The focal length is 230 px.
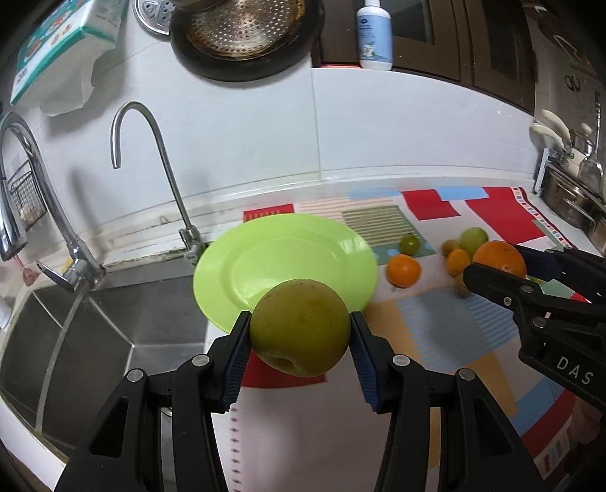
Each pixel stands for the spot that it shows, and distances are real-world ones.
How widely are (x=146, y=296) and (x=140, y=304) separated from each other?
16mm

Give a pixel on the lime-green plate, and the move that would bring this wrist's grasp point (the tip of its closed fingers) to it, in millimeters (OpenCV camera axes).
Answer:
(265,257), offset (-45, -34, 172)

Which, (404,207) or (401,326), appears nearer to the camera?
(401,326)

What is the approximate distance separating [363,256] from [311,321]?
0.201 meters

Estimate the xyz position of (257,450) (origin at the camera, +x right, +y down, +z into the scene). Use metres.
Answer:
(-0.033, 0.149, 0.131)

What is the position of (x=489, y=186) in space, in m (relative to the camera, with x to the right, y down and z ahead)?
(0.467, -0.175, 0.411)

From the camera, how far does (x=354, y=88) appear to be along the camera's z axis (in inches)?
11.63

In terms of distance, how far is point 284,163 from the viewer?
371 mm

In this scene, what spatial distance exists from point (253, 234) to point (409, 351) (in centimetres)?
25.3

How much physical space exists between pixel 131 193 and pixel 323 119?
0.376 meters

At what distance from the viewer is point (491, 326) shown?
186 millimetres

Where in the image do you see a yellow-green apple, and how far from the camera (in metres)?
[300, 326], 0.089 metres

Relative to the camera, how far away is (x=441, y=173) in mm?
400

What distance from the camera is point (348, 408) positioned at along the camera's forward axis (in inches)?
6.21

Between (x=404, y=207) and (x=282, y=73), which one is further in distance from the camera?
(x=404, y=207)

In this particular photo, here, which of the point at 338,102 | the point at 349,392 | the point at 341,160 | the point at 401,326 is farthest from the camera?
the point at 341,160

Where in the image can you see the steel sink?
(95, 333)

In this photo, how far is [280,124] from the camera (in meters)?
0.326

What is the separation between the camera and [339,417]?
0.153 meters

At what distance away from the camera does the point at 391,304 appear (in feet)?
0.770
